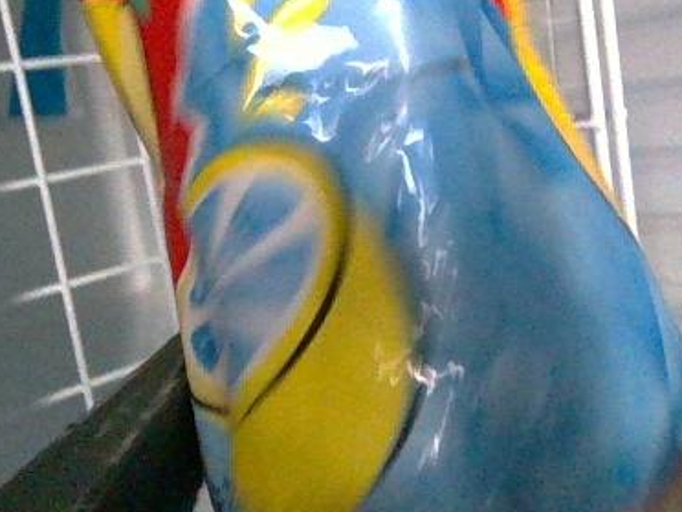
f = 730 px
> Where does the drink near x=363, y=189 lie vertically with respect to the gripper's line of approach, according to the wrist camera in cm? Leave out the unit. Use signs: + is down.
-3.4
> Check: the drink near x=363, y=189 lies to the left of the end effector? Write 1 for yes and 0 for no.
1
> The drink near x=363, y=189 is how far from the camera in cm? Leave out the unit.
7.1
